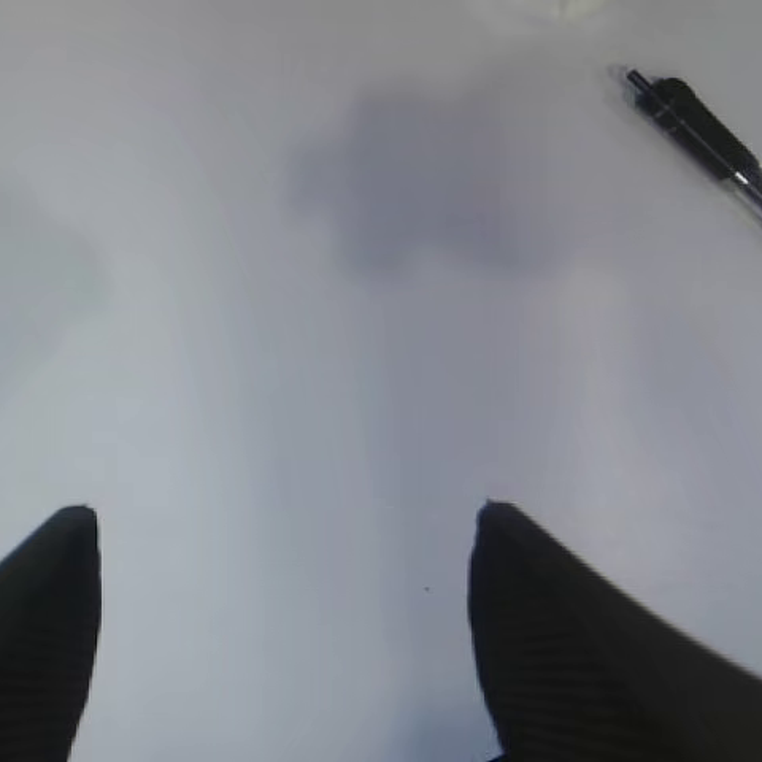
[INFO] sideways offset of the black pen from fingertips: right: 13.8 cm
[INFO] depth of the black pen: 27.9 cm
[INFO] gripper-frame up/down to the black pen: up: 5.6 cm
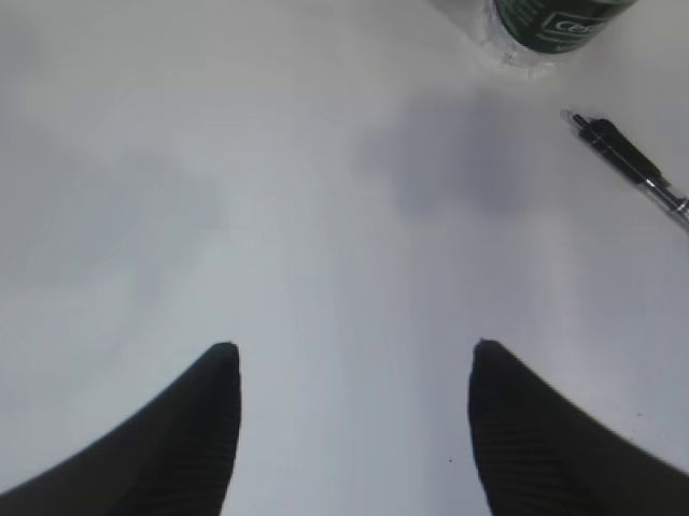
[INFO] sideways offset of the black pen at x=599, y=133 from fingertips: right: 13.5 cm
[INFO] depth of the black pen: 29.1 cm
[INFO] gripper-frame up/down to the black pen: up: 2.3 cm
